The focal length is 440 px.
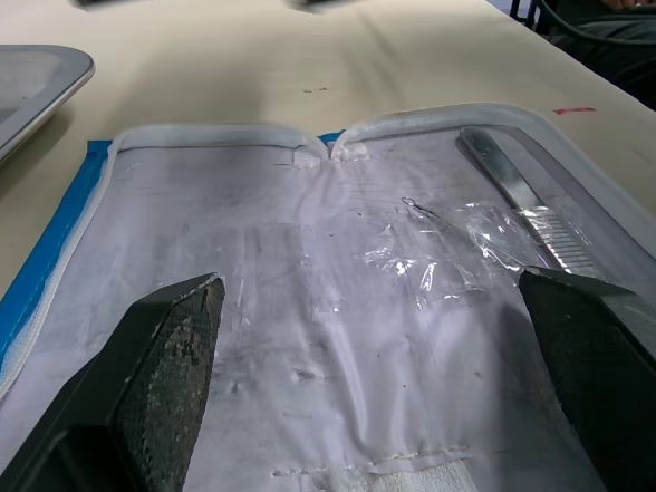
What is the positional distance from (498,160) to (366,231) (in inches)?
2.39

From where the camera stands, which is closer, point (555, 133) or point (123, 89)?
point (555, 133)

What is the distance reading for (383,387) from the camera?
0.10 meters

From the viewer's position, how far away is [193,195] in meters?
0.15

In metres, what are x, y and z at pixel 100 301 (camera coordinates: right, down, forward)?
(-0.060, 0.015, 0.115)

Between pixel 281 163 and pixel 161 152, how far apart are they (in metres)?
0.05

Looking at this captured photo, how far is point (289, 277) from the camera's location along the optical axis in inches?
4.74

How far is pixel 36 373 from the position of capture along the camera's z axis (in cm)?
9.9

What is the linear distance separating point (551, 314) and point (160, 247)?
106 millimetres

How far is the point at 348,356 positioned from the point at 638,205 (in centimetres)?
10.4

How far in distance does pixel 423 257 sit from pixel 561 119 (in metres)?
0.11

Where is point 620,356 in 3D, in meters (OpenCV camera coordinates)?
(0.044, 0.017, 0.066)

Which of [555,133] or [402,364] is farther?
[555,133]

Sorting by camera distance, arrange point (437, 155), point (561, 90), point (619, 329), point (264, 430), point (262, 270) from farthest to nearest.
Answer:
point (561, 90)
point (437, 155)
point (262, 270)
point (264, 430)
point (619, 329)

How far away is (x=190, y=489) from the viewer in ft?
0.27

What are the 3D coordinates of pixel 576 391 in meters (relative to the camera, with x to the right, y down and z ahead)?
(0.044, 0.025, 0.076)

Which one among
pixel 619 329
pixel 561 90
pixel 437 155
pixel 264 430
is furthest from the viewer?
pixel 561 90

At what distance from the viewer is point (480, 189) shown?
145 millimetres

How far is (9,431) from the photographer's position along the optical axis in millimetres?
89

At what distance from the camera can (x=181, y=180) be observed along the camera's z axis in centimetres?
15.7

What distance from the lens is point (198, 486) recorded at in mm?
82

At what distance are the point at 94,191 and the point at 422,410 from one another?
0.13 m

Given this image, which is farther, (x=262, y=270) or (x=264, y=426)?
(x=262, y=270)
